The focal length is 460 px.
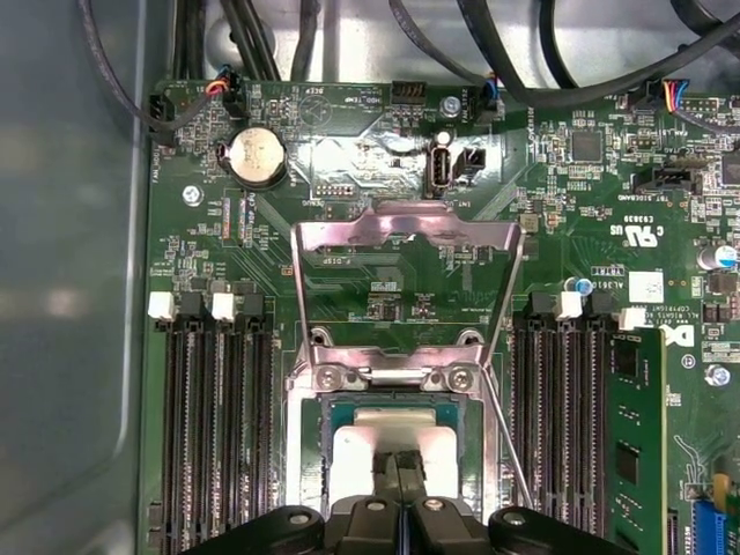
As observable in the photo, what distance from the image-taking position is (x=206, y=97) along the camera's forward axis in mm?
150

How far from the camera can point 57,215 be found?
12.0 cm

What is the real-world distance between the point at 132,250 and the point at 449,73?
0.137 metres

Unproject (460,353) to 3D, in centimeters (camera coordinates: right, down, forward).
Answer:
(3.3, 2.6, 16.5)

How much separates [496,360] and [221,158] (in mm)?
123

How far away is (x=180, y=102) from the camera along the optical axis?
168 mm

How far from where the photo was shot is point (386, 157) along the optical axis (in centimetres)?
17.0

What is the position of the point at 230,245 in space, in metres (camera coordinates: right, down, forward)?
(-0.050, -0.013, 0.167)

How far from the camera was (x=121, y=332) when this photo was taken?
15.5 centimetres

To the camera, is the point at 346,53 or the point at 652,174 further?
the point at 346,53

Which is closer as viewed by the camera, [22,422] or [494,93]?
[22,422]

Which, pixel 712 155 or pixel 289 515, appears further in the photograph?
pixel 712 155

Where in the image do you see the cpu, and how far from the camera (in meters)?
[353,454], 0.156 meters

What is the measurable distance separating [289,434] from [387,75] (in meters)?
0.144

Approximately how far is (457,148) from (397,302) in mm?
62

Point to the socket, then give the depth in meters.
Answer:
[393,375], 0.161 meters

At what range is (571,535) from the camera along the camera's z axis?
0.300 ft

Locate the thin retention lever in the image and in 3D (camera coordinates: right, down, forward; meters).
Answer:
(513,454), at (0.053, 0.062, 0.164)

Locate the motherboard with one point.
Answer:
[348,290]

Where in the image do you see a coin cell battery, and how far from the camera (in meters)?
(257, 156), 0.163 meters

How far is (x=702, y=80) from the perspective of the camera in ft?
0.611

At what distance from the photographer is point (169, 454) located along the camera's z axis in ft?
0.527

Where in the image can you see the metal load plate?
(405, 226)
